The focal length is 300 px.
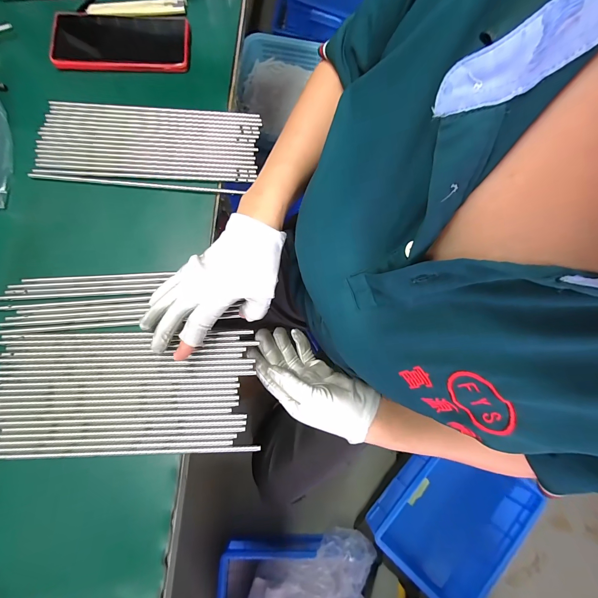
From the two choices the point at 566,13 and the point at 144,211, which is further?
the point at 144,211

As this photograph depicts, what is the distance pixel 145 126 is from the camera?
347 millimetres

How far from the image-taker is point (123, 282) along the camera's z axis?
31.5cm

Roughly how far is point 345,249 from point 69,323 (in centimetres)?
29.1

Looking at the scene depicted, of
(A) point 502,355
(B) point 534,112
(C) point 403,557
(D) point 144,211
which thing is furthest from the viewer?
(C) point 403,557

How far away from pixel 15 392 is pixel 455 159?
1.352ft

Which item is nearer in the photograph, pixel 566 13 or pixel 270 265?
pixel 566 13

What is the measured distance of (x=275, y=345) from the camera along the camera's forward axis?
1.089ft

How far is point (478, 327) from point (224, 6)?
0.522 meters

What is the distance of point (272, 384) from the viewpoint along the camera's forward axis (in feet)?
1.013

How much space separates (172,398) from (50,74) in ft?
1.602

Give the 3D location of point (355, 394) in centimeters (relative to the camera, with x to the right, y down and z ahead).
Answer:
(5.6, 9.6, 29.6)

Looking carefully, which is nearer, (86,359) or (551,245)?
(551,245)

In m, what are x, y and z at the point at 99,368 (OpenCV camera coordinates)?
(-0.202, 0.071, 0.294)

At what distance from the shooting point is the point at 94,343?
0.980ft

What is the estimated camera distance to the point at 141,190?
34.3 cm

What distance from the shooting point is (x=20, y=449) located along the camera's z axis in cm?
27.0

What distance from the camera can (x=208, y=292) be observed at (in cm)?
27.1

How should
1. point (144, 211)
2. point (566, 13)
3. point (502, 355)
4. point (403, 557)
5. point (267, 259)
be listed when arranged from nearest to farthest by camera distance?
point (566, 13)
point (502, 355)
point (267, 259)
point (144, 211)
point (403, 557)

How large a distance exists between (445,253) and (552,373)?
8.4cm

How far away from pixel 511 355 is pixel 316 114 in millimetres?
265

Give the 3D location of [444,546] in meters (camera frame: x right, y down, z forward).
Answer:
(0.397, 0.678, 0.811)

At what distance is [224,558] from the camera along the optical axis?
0.801 meters
